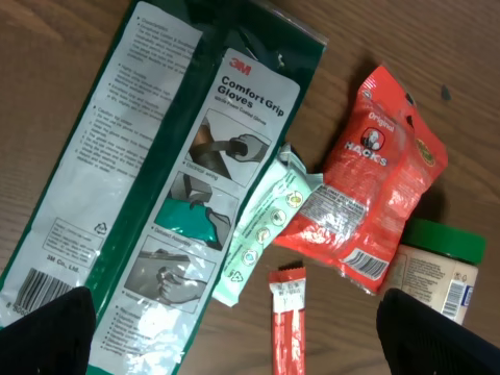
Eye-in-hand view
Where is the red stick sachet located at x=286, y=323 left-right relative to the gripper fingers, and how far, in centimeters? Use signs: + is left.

-4.6

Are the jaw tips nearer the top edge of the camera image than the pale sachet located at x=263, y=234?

No

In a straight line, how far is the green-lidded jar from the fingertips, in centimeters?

23.6

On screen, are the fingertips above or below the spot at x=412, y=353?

Above

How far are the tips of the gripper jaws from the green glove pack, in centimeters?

14.8

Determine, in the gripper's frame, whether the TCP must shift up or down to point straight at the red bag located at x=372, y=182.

down

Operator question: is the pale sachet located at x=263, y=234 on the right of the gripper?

Yes

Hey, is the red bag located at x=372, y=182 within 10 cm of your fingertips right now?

No

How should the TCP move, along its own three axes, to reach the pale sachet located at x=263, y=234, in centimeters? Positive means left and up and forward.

[-2.3, -7.2, 14.3]

